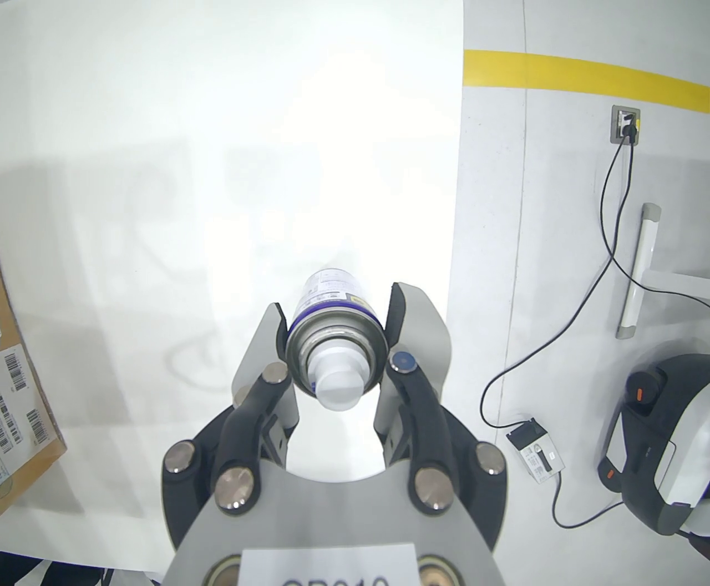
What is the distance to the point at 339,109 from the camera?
0.182 metres

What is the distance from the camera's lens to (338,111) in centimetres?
18.3

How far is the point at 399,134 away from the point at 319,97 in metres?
0.061

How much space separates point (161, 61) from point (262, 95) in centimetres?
7.2

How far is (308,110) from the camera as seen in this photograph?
0.182 metres

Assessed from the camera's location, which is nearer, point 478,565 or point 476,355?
point 478,565

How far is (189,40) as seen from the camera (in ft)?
0.546

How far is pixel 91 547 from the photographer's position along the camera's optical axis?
291mm

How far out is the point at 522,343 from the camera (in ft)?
2.977

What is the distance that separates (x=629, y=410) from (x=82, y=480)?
158.8 centimetres

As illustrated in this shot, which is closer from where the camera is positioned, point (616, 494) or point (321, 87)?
point (321, 87)

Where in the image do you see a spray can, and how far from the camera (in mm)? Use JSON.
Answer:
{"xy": [336, 355], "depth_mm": 90}

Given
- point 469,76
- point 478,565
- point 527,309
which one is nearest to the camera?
point 478,565

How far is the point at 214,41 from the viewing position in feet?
0.550

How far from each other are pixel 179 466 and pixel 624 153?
1.303 meters

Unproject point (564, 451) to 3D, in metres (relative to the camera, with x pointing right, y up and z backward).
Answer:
(0.889, -0.636, -1.029)

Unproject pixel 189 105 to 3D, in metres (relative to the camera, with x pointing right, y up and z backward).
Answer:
(-0.108, 0.131, -0.178)

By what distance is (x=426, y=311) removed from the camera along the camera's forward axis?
0.105 metres
